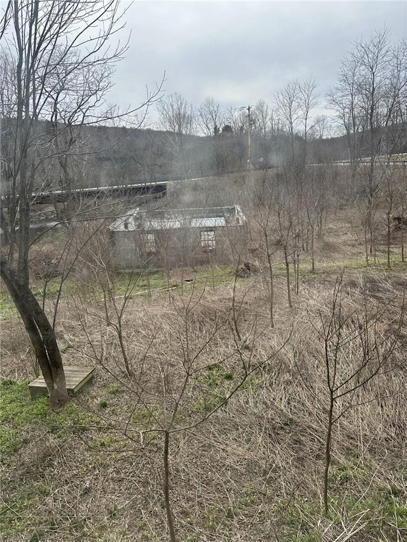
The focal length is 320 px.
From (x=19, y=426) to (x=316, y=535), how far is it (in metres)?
3.08

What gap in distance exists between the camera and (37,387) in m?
3.90

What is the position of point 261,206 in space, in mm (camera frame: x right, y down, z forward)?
(1170, -1292, 6348)

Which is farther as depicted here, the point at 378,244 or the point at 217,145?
the point at 217,145

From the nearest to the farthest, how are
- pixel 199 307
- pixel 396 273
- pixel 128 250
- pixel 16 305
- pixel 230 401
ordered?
pixel 16 305 < pixel 230 401 < pixel 199 307 < pixel 396 273 < pixel 128 250

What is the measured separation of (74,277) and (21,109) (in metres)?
5.82

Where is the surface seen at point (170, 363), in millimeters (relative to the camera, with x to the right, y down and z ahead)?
(-483, 1343, 4566)

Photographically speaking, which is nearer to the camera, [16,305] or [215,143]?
[16,305]

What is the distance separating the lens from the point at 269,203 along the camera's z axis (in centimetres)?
620

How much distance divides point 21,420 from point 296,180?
8.35 m

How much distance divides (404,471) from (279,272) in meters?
7.05

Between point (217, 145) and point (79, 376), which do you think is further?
point (217, 145)

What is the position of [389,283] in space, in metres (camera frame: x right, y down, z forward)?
(4.12, 0.27, 6.99)

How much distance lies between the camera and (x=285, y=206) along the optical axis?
22.4 feet

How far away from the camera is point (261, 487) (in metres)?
2.61

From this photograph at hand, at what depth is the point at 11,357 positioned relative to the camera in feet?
17.5

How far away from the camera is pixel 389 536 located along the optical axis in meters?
2.16

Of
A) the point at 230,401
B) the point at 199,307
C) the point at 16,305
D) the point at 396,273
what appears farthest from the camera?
the point at 396,273

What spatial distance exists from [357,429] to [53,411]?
3269mm

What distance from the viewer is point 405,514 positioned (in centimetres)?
229

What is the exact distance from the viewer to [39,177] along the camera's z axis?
3.56 m

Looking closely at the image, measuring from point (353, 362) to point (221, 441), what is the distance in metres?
2.06

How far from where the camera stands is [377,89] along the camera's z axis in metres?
16.9
